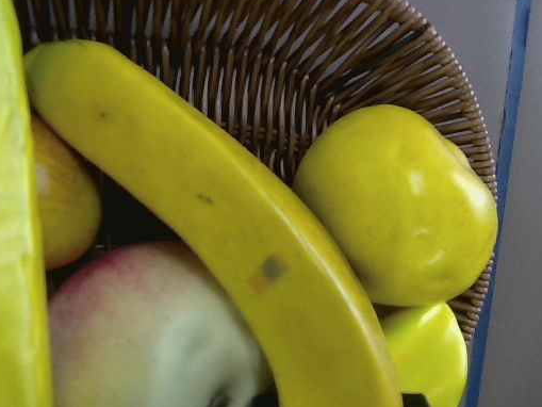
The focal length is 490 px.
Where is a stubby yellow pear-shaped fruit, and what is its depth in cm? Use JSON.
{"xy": [399, 197], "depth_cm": 16.2}
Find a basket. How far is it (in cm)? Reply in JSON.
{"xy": [274, 34], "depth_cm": 19.2}
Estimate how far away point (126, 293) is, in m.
0.12
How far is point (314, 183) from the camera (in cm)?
17.6
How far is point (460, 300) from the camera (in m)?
0.23
